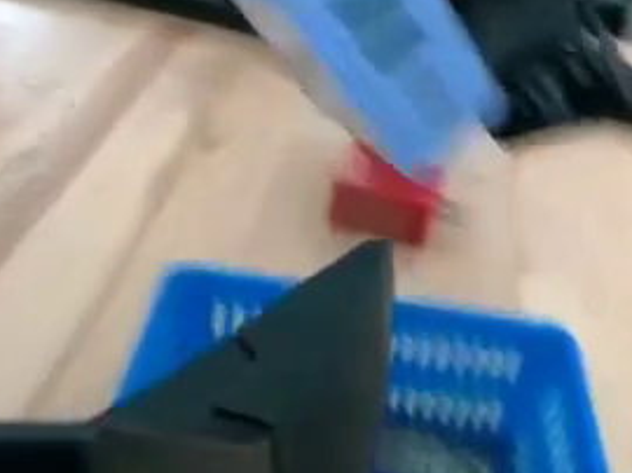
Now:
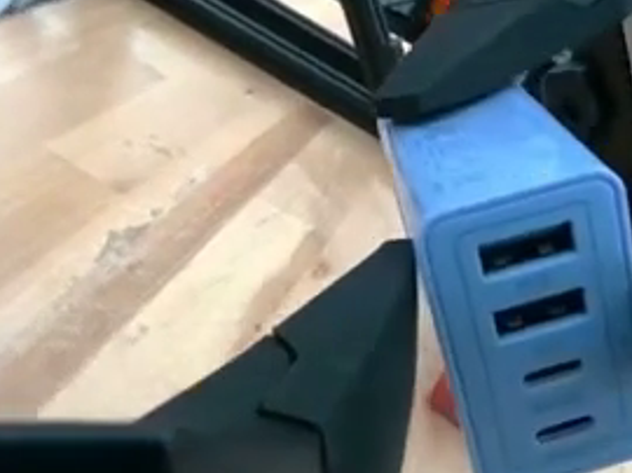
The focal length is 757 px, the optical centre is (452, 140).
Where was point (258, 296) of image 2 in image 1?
[157, 178]
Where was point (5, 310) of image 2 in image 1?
out of view
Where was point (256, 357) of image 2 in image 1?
on the gripper
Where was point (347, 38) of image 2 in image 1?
out of view
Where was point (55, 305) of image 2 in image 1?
out of view
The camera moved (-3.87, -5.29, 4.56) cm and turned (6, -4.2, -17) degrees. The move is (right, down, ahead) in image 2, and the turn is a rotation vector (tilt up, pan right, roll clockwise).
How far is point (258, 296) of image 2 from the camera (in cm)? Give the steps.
Same point in image 1: (157, 178)
Lens distortion: small
Without the rotation = (157, 178) rotated by (-6, 4.2, 17) degrees = (208, 177)
Disparity in y = 177 - 296 = -119 px
Pixels from centre = 177 - 140 = 37 px
Depth = (focal length * move down - pixels from centre * move ahead) / disparity = (757 * (-5.29) - 37 * 4.56) / (-119) = (-4004.53 - 168.72) / (-119) = -4173.25 / (-119) = 35.1 cm
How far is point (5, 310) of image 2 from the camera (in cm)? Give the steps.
Same point in image 1: out of view, so can't triangulate
Estimated depth ≈ 27.8 cm
